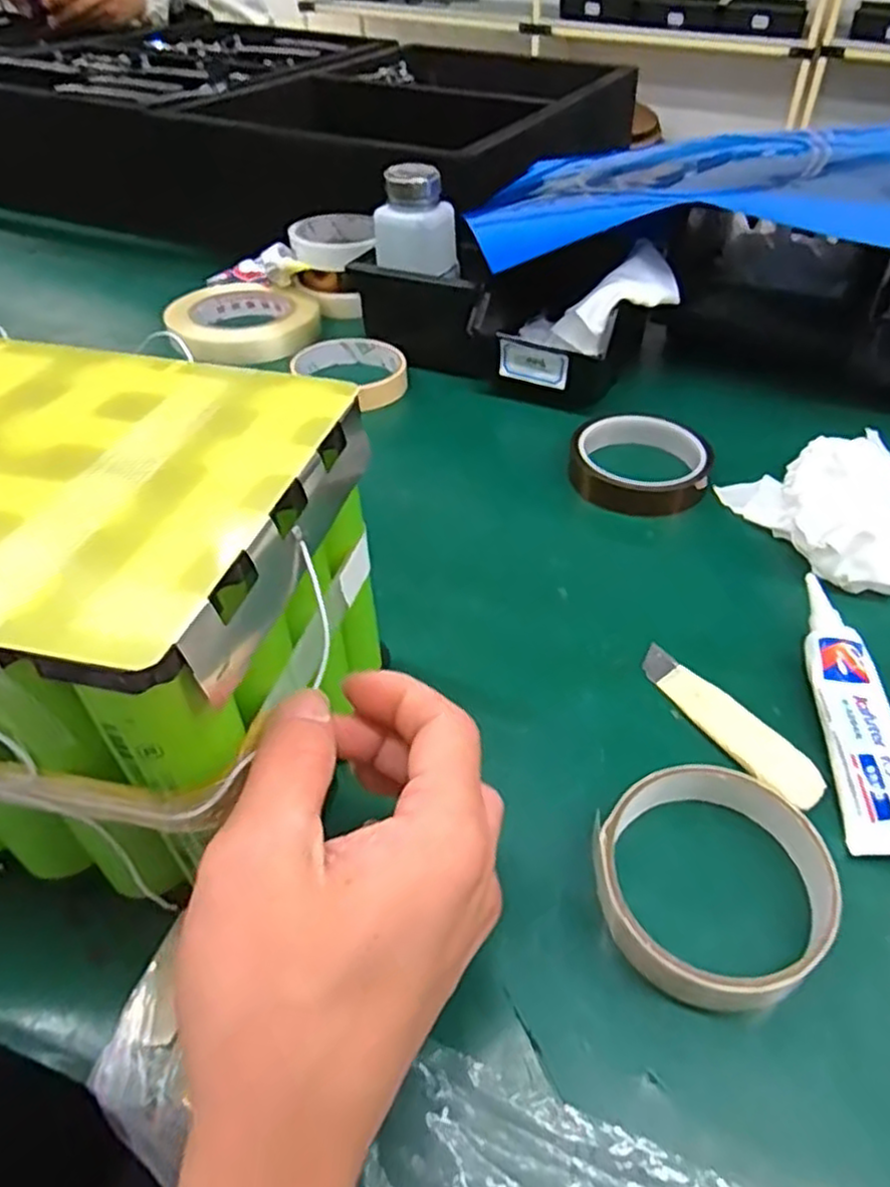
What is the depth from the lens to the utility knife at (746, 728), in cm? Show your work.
Opposite edges: (643, 658), (821, 800)
Real size parallel to the image plane ≈ 10.4 cm
Apparent size = √((821 − 643)² + (800 − 658)²) = 228 px
Focal length ≈ 710 px
Depth = focal length × real size ÷ apparent size = 710 × 10.4 ÷ 228 = 32.4 cm
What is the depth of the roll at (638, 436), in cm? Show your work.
Opposite edges: (568, 465), (713, 465)
Real size parallel to the image plane ≈ 9.4 cm
Apparent size = 713 − 568 = 145 px
Depth = focal length × real size ÷ apparent size = 710 × 9.4 ÷ 145 = 46.0 cm
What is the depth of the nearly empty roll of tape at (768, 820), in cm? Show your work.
Opposite edges: (595, 889), (841, 889)
Real size parallel to the image plane ≈ 9.0 cm
Apparent size = 841 − 595 = 246 px
Depth = focal length × real size ÷ apparent size = 710 × 9.0 ÷ 246 = 26.0 cm
